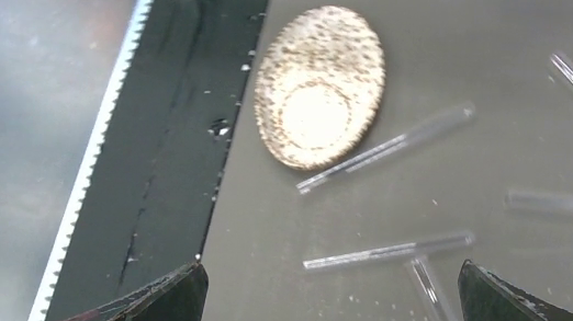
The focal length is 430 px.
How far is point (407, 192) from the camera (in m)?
0.383
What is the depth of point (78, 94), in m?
0.404
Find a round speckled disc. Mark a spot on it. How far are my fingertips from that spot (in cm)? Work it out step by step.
Where the fingertips would meet: at (331, 278), depth ≈ 14.9 cm
Round speckled disc: at (318, 86), depth ≈ 40.2 cm
Ahead = object depth - fingertip depth = 40.2 - 14.9 = 25.3 cm
Right of the fingertips ≈ -1.8 cm
Down from the fingertips ≈ -14.6 cm
Total distance = √(ahead² + right² + down²) = √(25.3² + (-1.8)² + (-14.6)²) = 29.3 cm
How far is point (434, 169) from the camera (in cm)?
38.8
